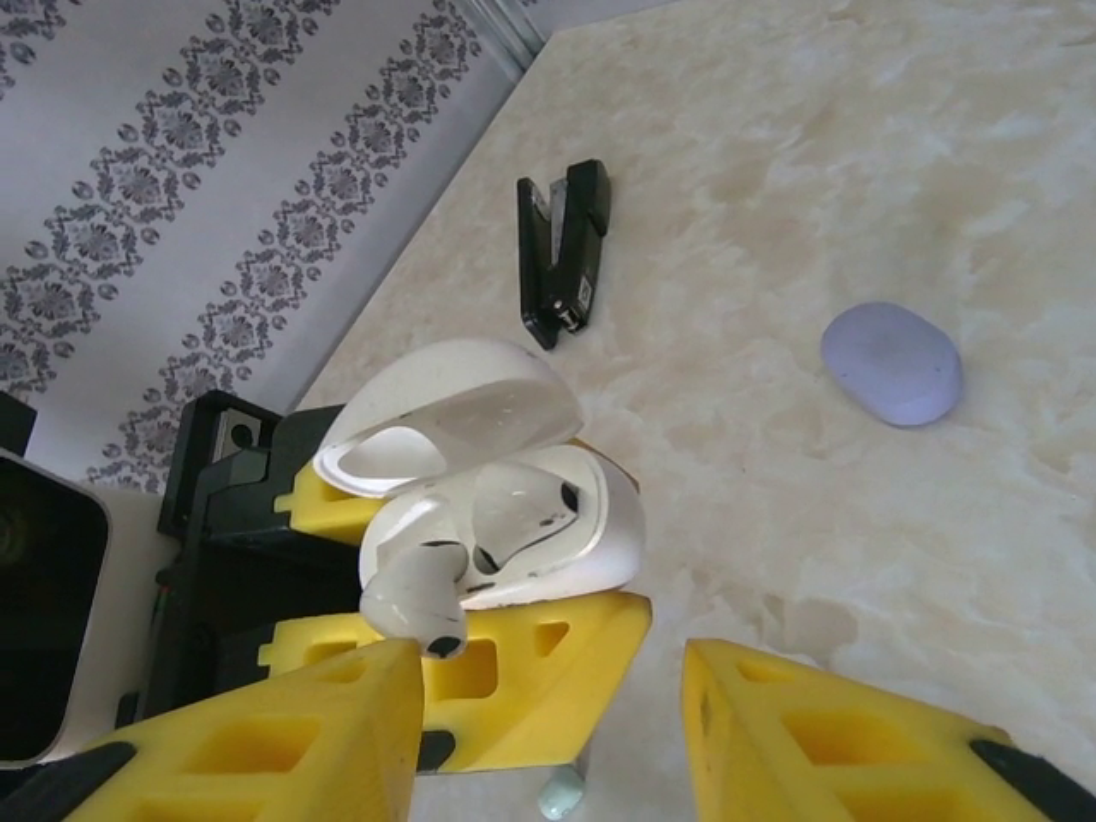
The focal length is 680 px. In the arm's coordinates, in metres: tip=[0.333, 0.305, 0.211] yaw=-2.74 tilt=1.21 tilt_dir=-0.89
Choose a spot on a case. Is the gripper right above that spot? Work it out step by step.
Case: at (564, 530)
Spot straight below the gripper: below the image
Error right in the image ≈ 0.006 m
Error up in the image ≈ 0.018 m
Image right, in the arm's axes = (cos(yaw), sin(yaw)) = (cos(-2.74), sin(-2.74)) = (-0.920, -0.391)
Image up, in the arm's axes = (-sin(yaw), cos(yaw)) = (0.391, -0.920)
Move = error right * image right + error up * image up = 0.006 * (-0.920, -0.391) + 0.018 * (0.391, -0.920) = (0.002, -0.019) m
Target = tip + move = (0.333, 0.305) + (0.002, -0.019) = (0.335, 0.286) m
Length of the move = sqrt(0.002^2 + (-0.019)^2) = 0.019 m
Lined up (within 0.02 m)? 0.019 < 0.02, so yes
